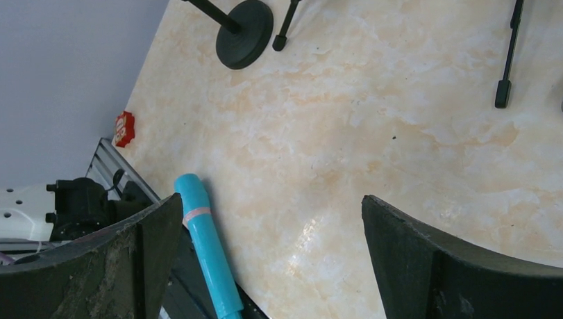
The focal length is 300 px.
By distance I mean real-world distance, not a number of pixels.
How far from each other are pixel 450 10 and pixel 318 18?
15.7 centimetres

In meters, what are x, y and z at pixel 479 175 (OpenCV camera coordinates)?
(0.165, 0.013, 0.250)

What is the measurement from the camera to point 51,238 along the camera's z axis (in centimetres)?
38.6

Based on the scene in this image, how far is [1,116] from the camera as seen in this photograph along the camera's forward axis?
577 mm

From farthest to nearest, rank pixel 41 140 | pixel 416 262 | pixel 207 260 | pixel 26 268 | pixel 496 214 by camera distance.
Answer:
1. pixel 41 140
2. pixel 207 260
3. pixel 496 214
4. pixel 416 262
5. pixel 26 268

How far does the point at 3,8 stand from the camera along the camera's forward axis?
523mm

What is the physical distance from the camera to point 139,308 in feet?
0.329

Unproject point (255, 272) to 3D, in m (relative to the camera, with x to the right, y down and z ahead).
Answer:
(-0.032, 0.139, 0.368)

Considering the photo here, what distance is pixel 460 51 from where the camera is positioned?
27.7 centimetres

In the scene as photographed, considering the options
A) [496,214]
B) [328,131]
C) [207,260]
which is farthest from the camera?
[207,260]

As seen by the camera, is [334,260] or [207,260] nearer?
[334,260]

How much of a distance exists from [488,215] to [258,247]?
9.65 inches

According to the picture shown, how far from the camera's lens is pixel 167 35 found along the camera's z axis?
0.626 m

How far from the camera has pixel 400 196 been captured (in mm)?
285

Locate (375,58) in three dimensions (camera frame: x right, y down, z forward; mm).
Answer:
(103, -110, 328)

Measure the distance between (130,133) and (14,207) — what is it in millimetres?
282

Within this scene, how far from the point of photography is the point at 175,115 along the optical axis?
0.544 meters

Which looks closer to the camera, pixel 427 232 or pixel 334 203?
pixel 427 232

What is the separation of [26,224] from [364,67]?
17.88 inches

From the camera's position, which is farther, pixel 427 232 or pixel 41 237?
pixel 41 237

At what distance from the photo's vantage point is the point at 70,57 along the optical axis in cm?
61.4

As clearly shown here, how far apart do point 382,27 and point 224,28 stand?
0.253 metres

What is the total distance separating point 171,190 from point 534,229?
47.3 centimetres
